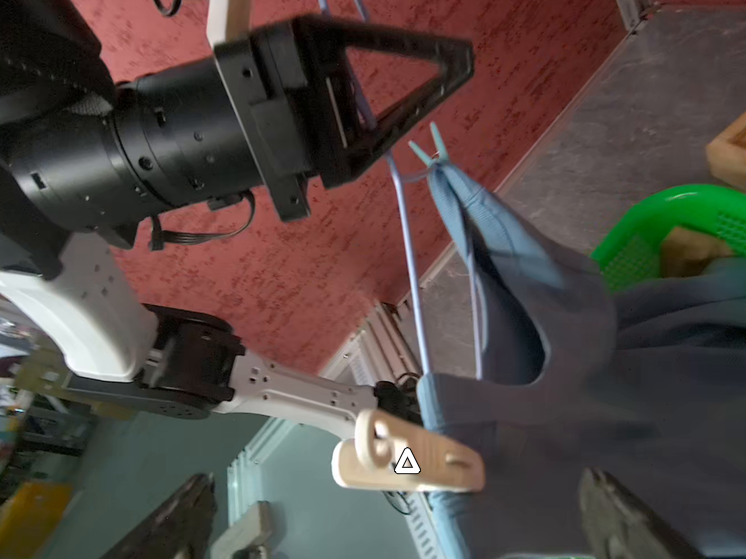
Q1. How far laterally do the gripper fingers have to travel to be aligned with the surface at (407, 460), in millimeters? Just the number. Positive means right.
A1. 4

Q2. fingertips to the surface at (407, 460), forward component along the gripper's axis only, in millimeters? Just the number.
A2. 25

